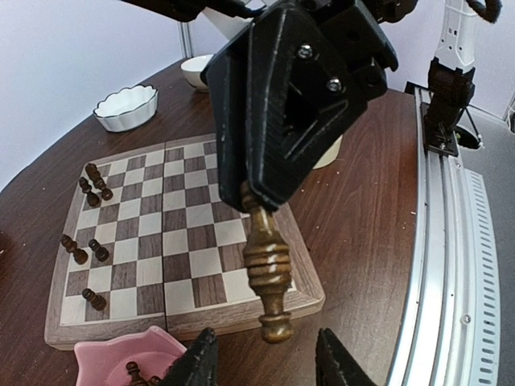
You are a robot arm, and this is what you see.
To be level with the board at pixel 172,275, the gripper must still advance 0.128 metres.
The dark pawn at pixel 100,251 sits 0.233 metres from the gripper's fingertips.
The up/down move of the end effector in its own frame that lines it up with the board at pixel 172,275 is 0.079 metres down.
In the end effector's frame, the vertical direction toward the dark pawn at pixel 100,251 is down.
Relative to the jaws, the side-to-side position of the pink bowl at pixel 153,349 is 0.100 metres left.
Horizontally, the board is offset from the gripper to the left.
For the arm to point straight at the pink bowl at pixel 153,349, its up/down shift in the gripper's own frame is 0.115 metres down.
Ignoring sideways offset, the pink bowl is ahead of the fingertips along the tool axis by 0.065 metres.
